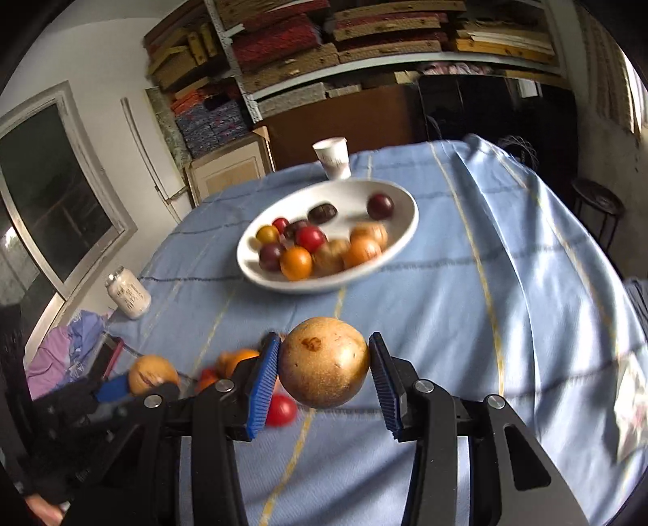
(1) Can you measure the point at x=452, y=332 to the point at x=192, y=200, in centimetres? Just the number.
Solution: 182.5
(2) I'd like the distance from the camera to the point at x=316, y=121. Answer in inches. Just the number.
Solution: 45.3
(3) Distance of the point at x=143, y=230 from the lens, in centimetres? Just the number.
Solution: 119.9
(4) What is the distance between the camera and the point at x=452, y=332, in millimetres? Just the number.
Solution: 200
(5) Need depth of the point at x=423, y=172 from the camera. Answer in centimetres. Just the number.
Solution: 44.5
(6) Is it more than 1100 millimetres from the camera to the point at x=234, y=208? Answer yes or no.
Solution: no
